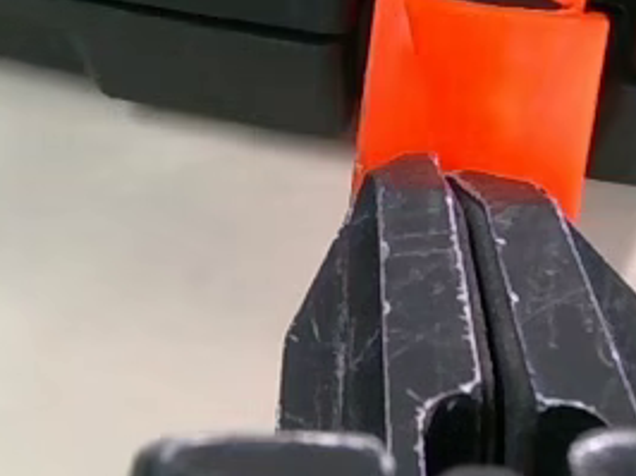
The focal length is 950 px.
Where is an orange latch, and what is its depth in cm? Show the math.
Pixel: (477, 82)
Edges: (370, 69), (595, 99)
Size in the image = √((595 − 370)² + (99 − 69)²) = 227 px
True size ≈ 2.5 cm
Depth = focal length × true size / size in the image = 950 × 2.5 / 227 = 10.5 cm
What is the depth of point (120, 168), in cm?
14.9
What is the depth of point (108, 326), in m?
0.13
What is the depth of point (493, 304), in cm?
7.2
